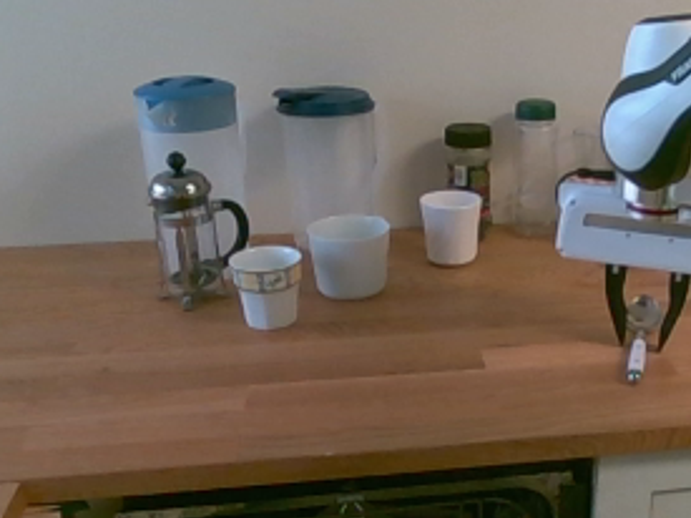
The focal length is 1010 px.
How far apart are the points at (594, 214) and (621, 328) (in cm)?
13.3
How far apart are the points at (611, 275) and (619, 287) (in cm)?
1.6
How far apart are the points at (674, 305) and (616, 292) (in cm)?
6.3
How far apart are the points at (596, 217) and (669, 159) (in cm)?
21.4
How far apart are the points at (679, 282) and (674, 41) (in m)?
0.252
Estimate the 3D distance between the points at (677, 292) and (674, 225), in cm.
7.7
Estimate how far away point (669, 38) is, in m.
0.924
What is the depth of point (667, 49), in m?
0.927
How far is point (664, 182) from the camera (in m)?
0.860
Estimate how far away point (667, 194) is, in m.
0.987
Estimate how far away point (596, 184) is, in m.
1.046
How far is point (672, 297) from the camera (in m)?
1.064
